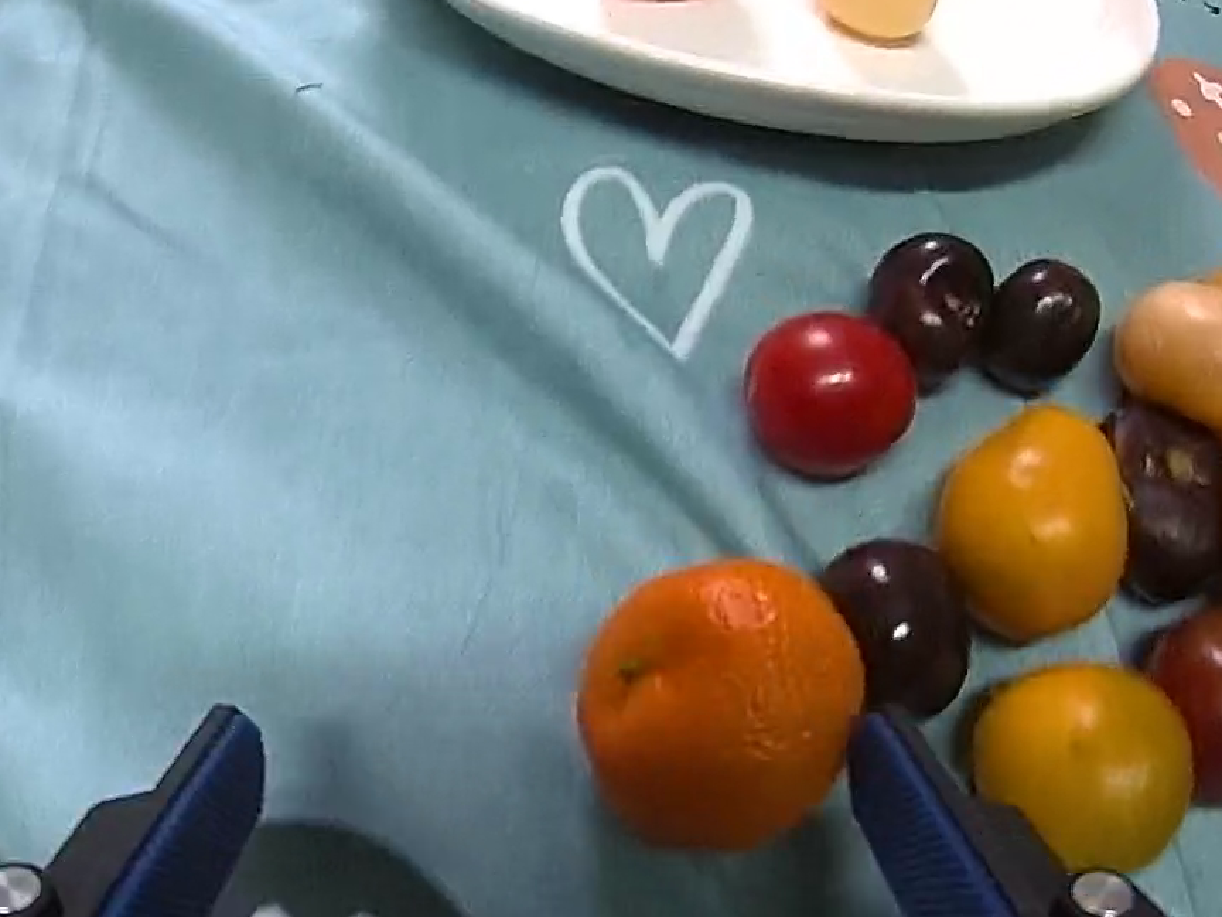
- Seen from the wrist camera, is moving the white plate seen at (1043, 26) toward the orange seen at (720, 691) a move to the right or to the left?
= left
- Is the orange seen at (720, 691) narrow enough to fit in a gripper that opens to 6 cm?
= yep
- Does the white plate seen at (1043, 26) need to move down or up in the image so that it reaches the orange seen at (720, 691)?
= down
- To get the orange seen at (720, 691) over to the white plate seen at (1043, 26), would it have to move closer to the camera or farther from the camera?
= farther
